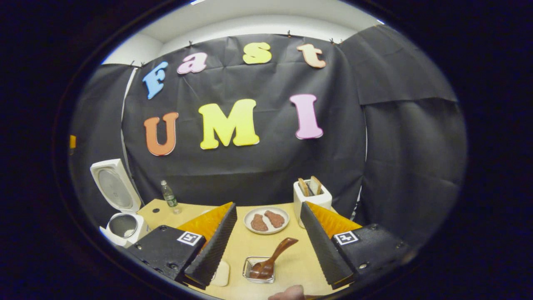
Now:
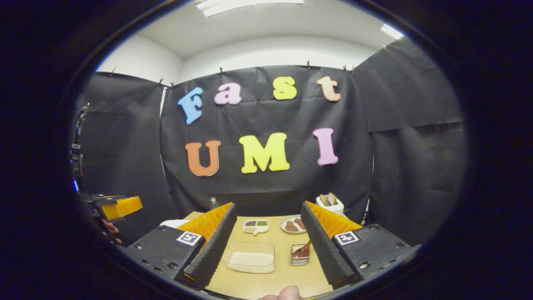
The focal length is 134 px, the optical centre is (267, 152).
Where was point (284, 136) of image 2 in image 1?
[253, 102]
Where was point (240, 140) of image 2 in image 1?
[200, 109]
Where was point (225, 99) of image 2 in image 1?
[188, 68]
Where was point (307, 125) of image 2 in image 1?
[283, 90]
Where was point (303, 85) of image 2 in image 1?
[280, 51]
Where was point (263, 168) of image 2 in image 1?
[226, 142]
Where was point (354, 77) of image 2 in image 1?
[342, 49]
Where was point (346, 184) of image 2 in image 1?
[333, 166]
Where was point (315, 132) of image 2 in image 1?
[292, 98]
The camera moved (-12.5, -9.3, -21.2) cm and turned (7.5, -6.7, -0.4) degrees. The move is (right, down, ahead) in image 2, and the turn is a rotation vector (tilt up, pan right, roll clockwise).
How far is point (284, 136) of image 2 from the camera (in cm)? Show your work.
Match in image 1: (253, 102)
Lens distortion: too large to triangulate
Depth by eye: about 100.6 cm
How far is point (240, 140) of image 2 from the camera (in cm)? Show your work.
Match in image 1: (200, 109)
Lens distortion: too large to triangulate
Depth by eye: about 101.4 cm
